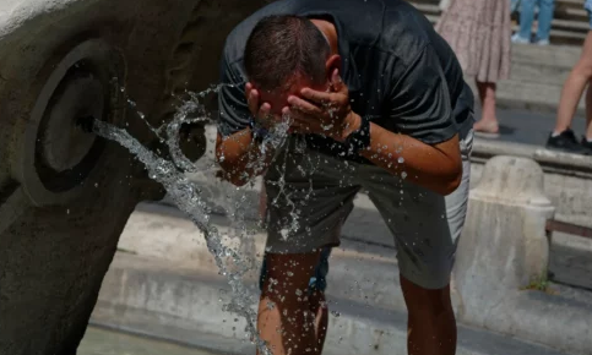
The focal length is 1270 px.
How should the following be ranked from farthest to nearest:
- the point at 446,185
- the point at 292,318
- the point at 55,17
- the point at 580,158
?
the point at 580,158 > the point at 292,318 > the point at 446,185 > the point at 55,17

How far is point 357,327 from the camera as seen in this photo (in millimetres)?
4137

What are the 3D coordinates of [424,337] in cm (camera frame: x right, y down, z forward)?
(34, 42, 330)

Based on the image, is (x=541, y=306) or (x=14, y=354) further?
(x=541, y=306)

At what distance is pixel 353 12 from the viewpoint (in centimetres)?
283

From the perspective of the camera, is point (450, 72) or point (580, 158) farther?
point (580, 158)

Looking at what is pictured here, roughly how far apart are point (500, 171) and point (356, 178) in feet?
4.44

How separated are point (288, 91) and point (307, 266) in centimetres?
90

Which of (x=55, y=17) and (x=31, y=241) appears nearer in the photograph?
(x=55, y=17)

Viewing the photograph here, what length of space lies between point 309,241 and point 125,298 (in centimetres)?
148

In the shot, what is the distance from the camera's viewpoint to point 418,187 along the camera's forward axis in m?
3.16

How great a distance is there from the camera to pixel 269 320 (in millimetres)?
3389

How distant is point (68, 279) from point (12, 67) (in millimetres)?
769

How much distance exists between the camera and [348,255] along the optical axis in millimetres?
4686

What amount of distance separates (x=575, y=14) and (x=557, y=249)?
752 cm

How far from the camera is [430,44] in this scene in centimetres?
287

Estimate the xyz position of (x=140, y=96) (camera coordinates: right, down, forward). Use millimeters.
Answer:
(-388, -203, 3165)

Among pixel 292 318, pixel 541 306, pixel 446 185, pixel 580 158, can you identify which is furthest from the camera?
pixel 580 158

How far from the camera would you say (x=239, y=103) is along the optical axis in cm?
288

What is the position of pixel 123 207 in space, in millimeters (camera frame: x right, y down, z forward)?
(-457, 80, 3356)

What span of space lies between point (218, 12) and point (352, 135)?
0.66 metres

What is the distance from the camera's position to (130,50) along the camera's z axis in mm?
3020

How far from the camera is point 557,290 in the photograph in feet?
14.1
